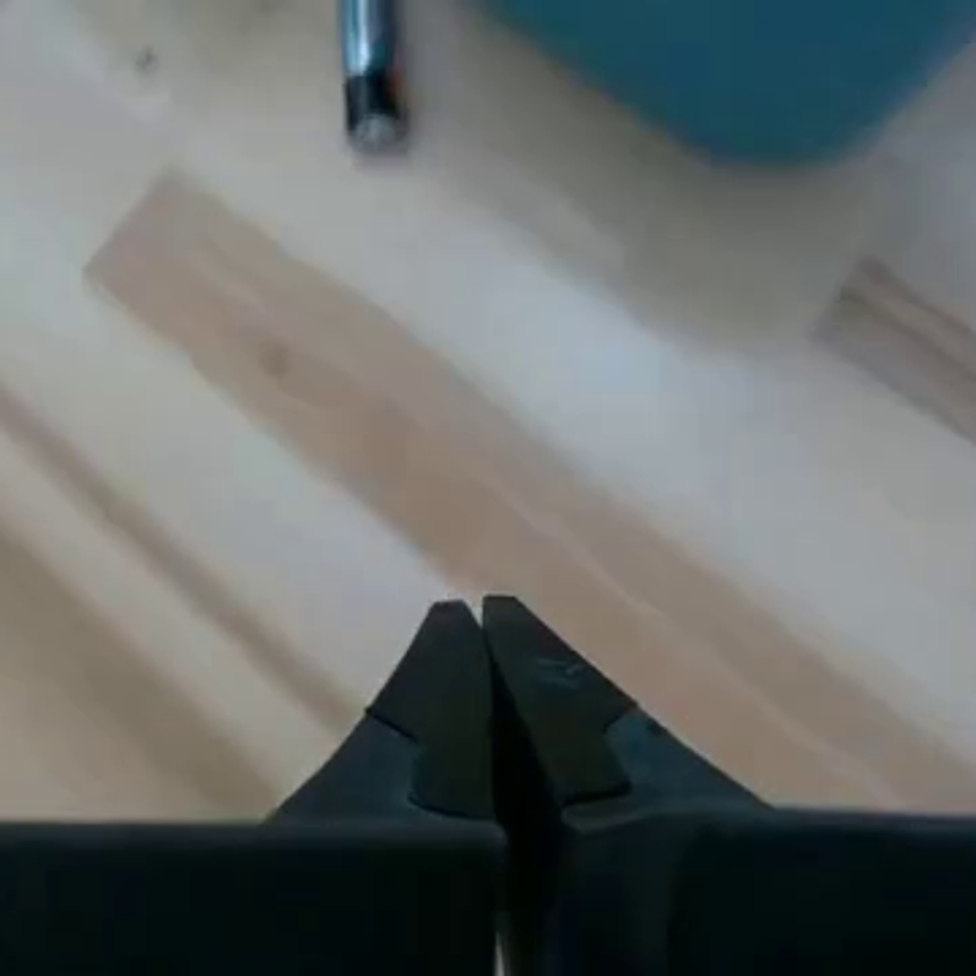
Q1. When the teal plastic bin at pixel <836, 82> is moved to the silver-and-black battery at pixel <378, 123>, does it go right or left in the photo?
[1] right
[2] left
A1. [2]

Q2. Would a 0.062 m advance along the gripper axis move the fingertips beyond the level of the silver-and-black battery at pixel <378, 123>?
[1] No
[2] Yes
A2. [1]

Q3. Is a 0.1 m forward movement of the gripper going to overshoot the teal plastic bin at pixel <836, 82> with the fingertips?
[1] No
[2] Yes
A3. [2]

